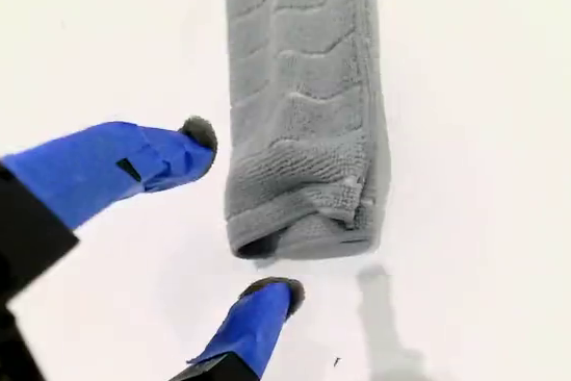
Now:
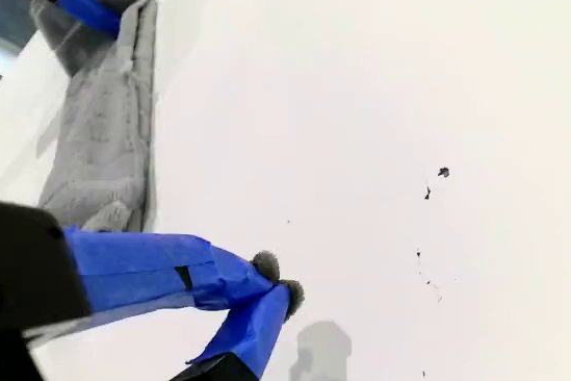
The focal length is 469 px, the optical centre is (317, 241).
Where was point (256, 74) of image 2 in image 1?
out of view
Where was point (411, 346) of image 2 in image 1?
out of view
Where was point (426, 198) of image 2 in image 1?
out of view
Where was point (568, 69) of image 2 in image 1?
out of view
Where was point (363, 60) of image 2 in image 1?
out of view
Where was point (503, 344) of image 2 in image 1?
out of view
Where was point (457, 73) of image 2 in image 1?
out of view
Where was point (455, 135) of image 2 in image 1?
out of view
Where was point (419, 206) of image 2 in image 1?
out of view
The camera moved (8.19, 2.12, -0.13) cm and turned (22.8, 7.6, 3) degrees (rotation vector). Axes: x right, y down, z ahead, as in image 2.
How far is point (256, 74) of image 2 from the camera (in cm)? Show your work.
Match in image 1: out of view, so can't triangulate
Depth by eye: about 25.5 cm
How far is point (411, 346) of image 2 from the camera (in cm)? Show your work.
Match in image 1: out of view, so can't triangulate
Depth by eye: about 14.4 cm
